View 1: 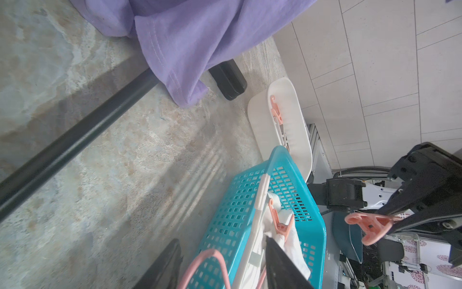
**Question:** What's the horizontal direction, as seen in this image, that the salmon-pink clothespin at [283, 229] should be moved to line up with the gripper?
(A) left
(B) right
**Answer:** (A) left

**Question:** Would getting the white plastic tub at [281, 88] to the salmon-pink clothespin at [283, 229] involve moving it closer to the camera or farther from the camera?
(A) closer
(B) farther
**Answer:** (A) closer

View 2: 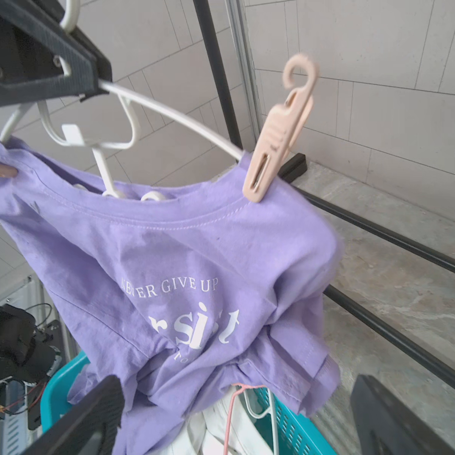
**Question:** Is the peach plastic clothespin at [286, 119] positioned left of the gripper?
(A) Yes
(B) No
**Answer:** (B) No

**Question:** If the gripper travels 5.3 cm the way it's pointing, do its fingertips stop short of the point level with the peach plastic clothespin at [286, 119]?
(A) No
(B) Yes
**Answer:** (B) Yes

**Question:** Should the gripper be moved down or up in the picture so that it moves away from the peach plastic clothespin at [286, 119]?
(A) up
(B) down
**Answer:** (B) down

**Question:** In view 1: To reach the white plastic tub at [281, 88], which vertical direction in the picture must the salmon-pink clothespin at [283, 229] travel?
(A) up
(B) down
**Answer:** (A) up

